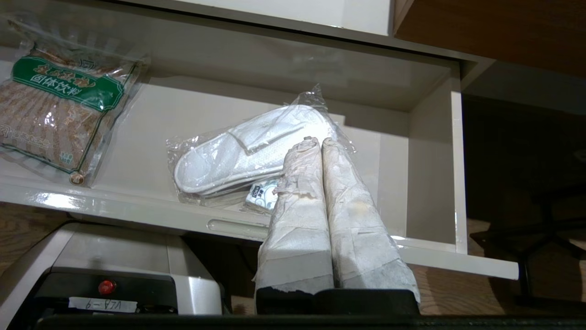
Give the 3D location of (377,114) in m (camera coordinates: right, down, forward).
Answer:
(0.159, -0.097, 0.562)

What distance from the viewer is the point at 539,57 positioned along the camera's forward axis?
39.5cm

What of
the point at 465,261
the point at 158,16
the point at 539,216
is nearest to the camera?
the point at 465,261

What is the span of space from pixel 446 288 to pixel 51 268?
97.7 centimetres

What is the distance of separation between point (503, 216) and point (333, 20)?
917mm

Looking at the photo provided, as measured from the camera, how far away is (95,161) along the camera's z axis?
0.485 metres

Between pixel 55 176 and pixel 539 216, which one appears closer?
pixel 55 176

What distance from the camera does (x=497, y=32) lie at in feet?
1.200

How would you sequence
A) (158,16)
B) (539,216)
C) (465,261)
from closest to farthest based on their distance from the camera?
(465,261) → (158,16) → (539,216)

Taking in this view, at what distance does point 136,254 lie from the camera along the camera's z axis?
0.577 m

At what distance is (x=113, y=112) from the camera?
19.99 inches

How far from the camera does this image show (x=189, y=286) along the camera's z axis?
55.9 centimetres

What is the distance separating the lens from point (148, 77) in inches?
21.43

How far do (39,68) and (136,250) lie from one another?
0.364 m

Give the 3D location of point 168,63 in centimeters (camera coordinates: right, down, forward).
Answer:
(-23.0, -18.6, 53.8)

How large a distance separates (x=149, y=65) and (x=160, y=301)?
0.440 m

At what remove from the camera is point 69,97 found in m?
0.478

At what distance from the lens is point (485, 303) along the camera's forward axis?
2.823 ft

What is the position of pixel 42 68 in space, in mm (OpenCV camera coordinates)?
(-428, -165, 499)

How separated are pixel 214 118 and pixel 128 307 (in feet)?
1.289

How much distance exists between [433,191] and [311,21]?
29.7 centimetres

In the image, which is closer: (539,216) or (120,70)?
(120,70)

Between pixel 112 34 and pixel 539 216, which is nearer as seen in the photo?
pixel 112 34
